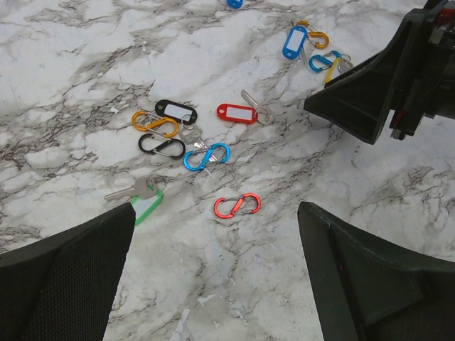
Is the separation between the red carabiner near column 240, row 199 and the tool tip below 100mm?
Nope.
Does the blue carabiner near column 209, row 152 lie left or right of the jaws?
Left.
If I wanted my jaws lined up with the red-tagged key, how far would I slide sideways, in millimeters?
12mm to the right.
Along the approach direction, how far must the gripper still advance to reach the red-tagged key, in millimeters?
183mm.
